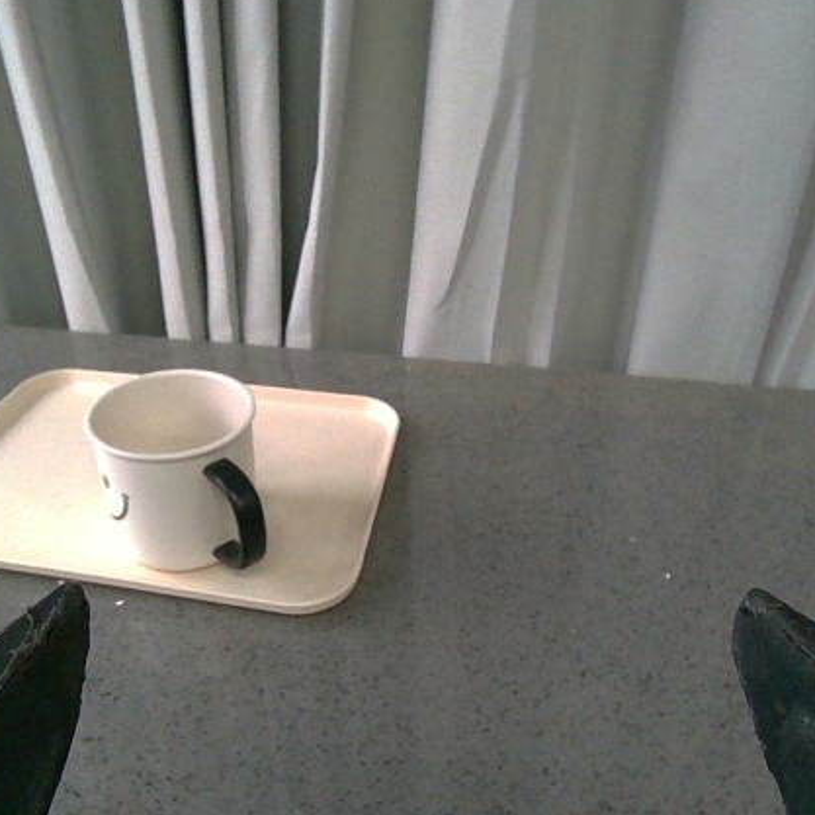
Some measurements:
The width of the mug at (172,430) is eight centimetres.
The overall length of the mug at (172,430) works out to twelve centimetres.
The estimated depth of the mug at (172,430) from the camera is forty-nine centimetres.
